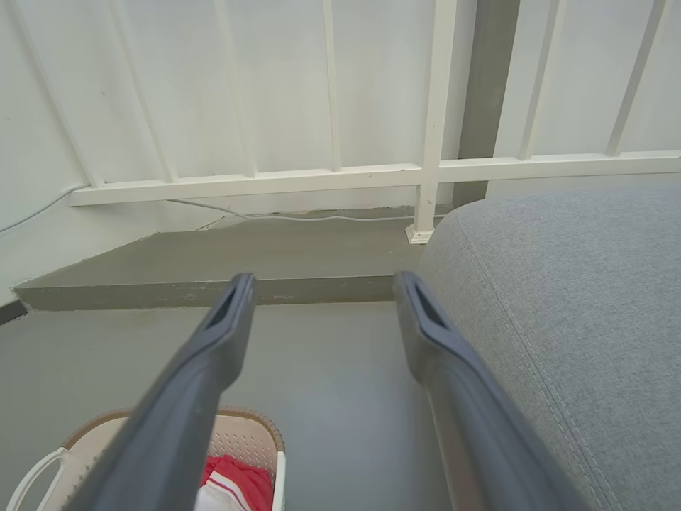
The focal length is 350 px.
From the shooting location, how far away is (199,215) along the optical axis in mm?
1020

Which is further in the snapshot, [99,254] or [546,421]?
[99,254]

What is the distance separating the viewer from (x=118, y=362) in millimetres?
682

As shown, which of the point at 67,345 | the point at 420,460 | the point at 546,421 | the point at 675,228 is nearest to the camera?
the point at 546,421

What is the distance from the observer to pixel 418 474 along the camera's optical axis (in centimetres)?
49.6

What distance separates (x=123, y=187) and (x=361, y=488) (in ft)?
2.625

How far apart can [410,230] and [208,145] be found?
0.598 meters

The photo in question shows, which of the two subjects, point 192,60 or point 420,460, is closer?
point 420,460

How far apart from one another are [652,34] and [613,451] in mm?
805

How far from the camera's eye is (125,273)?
2.694ft

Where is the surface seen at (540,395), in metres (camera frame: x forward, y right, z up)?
(0.253, 0.140, -0.099)

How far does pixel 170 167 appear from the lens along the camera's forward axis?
77.0 centimetres

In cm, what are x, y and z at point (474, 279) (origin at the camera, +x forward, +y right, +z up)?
(37.2, 13.9, -2.5)

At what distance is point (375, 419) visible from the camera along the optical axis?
568mm

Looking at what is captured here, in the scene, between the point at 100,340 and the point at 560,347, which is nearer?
the point at 560,347

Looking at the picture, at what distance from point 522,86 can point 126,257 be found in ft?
3.592

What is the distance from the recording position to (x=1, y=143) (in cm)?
66.6

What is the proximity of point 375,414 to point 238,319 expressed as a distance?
55.2 centimetres

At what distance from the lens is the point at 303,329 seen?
74.1 cm

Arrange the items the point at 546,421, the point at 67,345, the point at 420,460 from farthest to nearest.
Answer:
the point at 67,345 → the point at 420,460 → the point at 546,421

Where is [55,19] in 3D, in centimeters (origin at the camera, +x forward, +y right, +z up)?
(65.8, -60.2, 50.2)

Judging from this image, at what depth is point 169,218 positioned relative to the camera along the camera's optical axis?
0.996 meters

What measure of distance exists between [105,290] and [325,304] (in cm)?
53.2
